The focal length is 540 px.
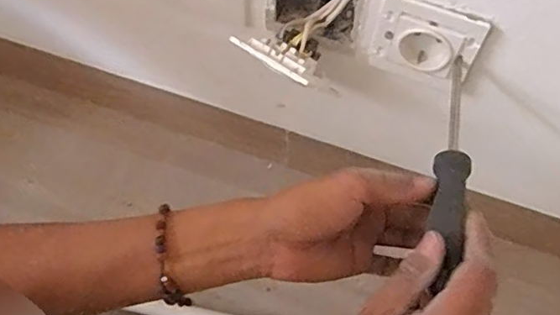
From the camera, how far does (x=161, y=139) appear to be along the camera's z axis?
0.732 metres

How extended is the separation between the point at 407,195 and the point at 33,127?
0.583 metres

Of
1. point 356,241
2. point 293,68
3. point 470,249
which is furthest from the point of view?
point 293,68

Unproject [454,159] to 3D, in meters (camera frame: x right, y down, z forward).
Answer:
(0.125, 0.001, 0.374)

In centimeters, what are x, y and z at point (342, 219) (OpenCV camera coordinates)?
(4.2, 4.1, 35.2)

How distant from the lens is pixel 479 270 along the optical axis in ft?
1.033

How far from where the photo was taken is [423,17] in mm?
415

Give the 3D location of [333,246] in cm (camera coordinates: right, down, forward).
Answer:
(3.9, 6.2, 37.3)

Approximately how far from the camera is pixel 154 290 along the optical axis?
14.09 inches

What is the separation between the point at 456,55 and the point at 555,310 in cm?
38.9

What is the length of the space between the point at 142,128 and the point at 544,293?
1.832 ft

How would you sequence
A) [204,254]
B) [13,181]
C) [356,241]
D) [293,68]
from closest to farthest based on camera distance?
[204,254], [356,241], [293,68], [13,181]

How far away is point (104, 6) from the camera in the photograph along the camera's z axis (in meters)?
0.613

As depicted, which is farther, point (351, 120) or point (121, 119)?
point (121, 119)

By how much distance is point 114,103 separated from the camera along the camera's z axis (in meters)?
0.752

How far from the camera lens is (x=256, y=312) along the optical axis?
0.641 m

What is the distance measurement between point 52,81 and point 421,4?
1.841 feet

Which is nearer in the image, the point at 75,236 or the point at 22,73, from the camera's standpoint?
the point at 75,236

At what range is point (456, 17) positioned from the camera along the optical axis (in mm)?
404

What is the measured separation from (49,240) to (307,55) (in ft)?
0.799

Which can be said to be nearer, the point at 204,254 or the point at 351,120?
the point at 204,254

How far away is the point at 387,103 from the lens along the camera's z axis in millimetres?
562

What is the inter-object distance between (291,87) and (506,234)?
0.328 meters
